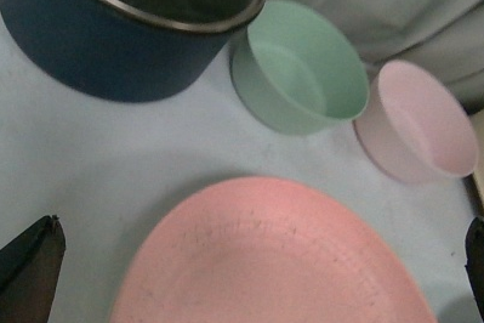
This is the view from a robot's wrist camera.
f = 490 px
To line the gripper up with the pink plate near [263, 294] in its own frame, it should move 2.3 centimetres to the right and 16.6 centimetres down.
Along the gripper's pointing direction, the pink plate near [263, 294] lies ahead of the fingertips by 12.0 centimetres.
